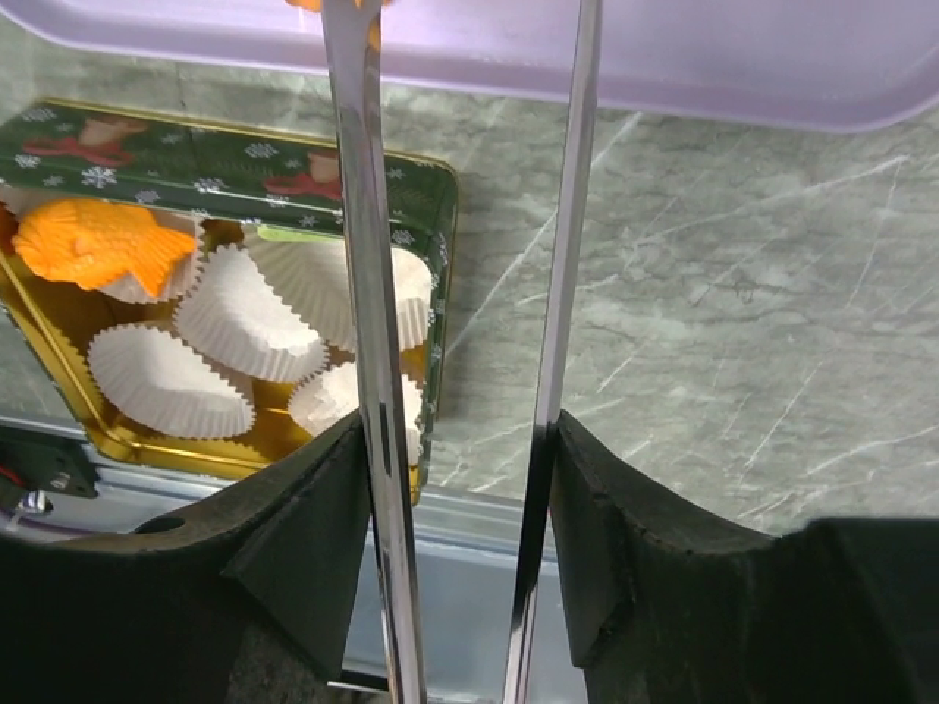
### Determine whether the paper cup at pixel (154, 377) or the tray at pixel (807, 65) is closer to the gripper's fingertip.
tray

